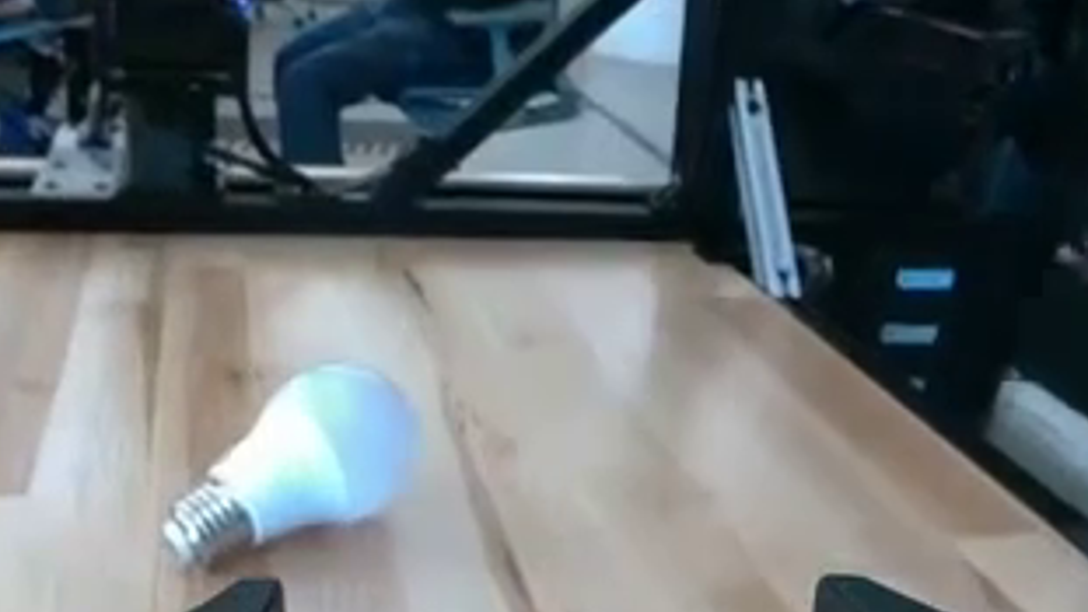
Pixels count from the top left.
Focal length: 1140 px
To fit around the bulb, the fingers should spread 46 mm.
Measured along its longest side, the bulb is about 76 mm.
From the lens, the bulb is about 386 mm away.
